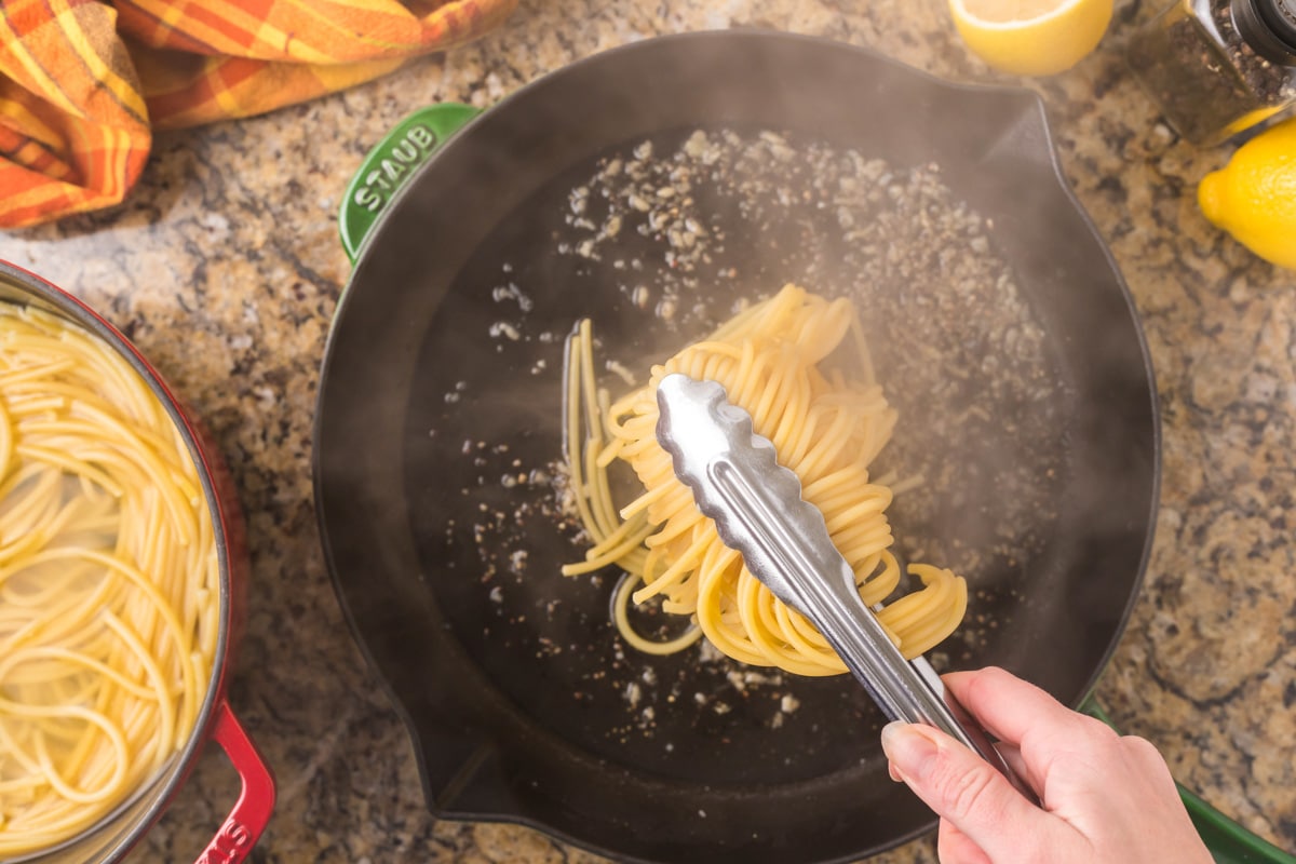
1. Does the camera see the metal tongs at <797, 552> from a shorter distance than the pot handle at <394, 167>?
yes
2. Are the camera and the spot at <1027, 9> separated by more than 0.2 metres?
yes
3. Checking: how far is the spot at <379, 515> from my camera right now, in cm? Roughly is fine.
41 centimetres or so.
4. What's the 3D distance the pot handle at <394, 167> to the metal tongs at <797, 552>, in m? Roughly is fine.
Around 0.21 metres, point to point.
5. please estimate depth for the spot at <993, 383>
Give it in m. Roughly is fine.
Somewhere near 0.40 metres.
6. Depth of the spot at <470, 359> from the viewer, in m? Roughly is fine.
Maybe 0.41 metres.
